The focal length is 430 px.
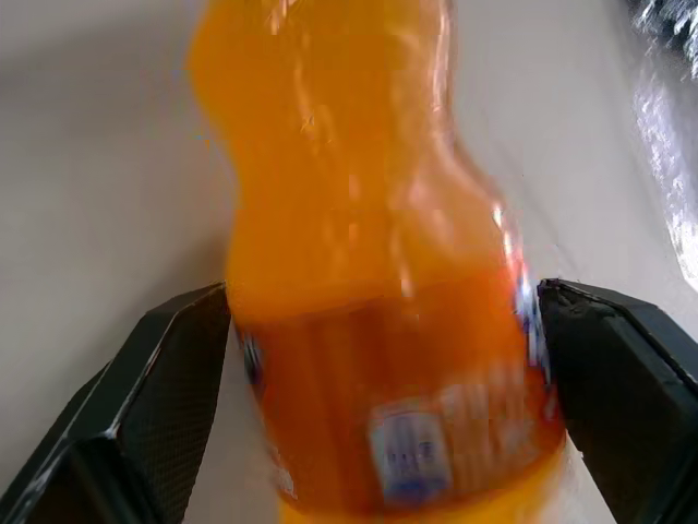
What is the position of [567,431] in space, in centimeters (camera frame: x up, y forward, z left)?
(-3.3, 8.2, -4.3)

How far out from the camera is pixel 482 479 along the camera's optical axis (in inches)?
2.73

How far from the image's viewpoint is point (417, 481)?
0.07 m

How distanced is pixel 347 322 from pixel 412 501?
3.0 centimetres

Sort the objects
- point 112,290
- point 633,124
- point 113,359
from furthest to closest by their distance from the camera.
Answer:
point 633,124 → point 112,290 → point 113,359

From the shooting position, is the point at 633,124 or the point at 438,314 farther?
the point at 633,124

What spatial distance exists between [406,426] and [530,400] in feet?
0.08

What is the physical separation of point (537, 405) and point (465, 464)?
0.062ft

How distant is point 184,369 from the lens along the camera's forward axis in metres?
0.07

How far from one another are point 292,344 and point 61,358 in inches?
1.97

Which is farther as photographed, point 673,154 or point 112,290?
point 673,154

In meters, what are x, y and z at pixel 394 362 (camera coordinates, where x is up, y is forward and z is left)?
(-0.016, 0.069, -0.008)

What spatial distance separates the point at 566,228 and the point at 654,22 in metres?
0.12

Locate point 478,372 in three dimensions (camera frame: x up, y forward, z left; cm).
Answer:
(-1.8, 7.2, -2.2)

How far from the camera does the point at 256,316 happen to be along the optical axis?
74mm

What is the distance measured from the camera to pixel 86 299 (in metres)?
0.09

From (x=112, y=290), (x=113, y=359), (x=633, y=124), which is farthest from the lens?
(x=633, y=124)

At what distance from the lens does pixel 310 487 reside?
0.07 m

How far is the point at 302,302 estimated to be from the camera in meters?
0.07

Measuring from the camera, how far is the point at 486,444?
0.07m

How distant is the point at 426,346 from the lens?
0.07m

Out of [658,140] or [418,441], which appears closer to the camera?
[418,441]

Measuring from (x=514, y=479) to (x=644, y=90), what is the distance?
0.20m
